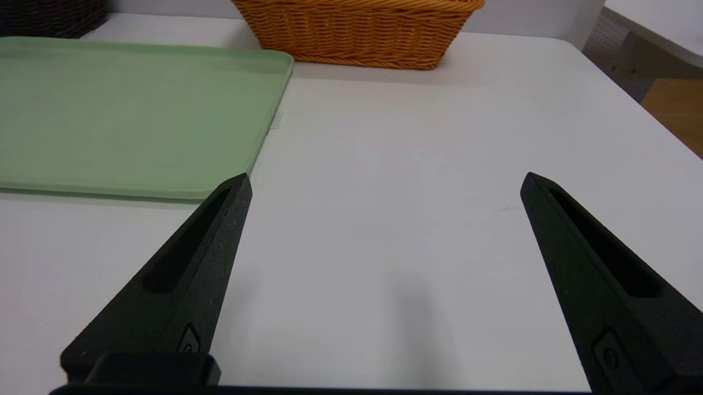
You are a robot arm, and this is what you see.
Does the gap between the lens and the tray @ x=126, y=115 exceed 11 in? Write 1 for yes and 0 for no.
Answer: 1
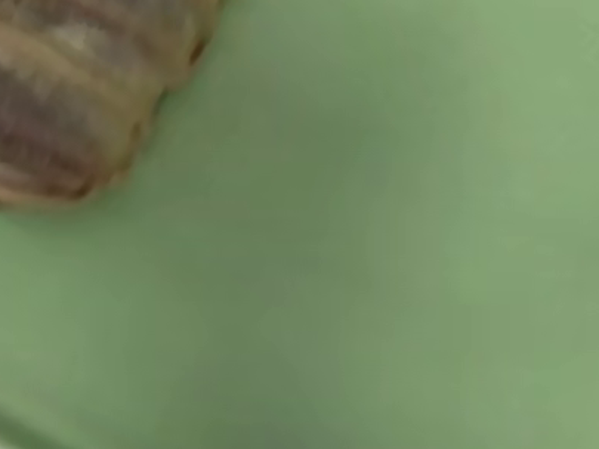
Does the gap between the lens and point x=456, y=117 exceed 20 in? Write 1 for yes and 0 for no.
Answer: 0
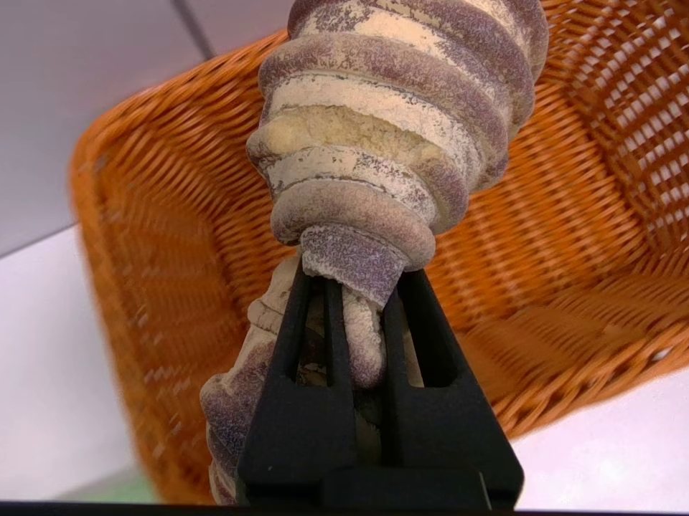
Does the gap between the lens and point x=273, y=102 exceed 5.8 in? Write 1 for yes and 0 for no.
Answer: 0
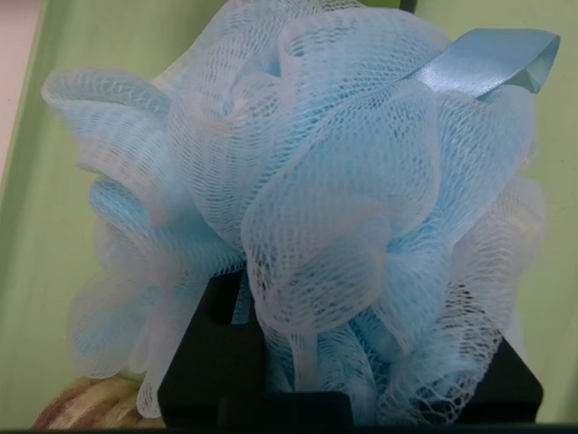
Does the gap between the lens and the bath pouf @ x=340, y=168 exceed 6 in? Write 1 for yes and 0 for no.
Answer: 0
